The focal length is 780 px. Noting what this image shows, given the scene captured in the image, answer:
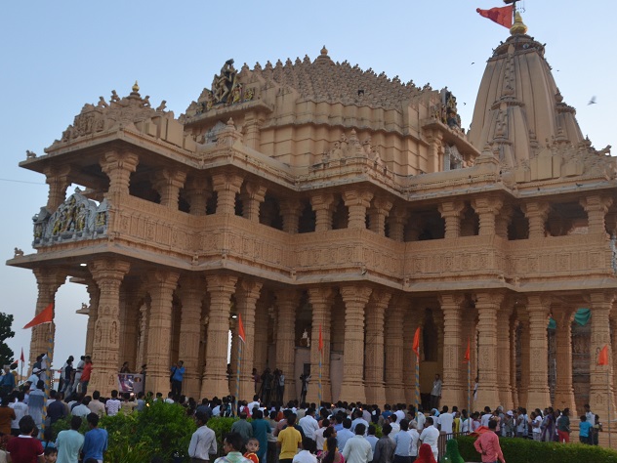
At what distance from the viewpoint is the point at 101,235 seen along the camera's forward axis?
2636 centimetres

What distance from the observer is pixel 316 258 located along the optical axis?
32.4m

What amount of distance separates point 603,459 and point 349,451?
11.0m

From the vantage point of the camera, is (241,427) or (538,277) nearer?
(241,427)

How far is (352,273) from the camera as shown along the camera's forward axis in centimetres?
3111

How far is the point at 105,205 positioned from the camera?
26.6 m

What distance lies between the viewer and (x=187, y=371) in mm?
29733

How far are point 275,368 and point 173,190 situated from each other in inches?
357

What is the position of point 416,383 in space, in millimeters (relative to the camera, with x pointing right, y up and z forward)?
(3753, -5284, 27022)

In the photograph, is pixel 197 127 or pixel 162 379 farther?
pixel 197 127

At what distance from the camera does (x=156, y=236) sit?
28162mm

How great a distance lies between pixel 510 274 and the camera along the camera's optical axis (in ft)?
104

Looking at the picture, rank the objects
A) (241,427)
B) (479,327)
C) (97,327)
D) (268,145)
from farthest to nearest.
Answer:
(268,145) → (479,327) → (97,327) → (241,427)

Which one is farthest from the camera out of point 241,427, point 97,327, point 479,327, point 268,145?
point 268,145

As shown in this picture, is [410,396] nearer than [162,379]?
No

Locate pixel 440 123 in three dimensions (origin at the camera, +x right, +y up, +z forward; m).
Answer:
(6.67, 5.44, 39.46)

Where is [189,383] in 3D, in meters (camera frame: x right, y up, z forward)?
(-4.57, -5.85, 29.79)

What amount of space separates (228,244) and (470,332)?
41.1ft

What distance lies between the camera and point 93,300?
32050mm

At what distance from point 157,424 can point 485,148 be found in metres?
19.8

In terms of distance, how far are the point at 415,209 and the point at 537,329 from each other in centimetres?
801

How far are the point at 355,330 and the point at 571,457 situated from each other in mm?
11631

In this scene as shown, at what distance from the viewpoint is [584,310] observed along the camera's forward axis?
45493mm
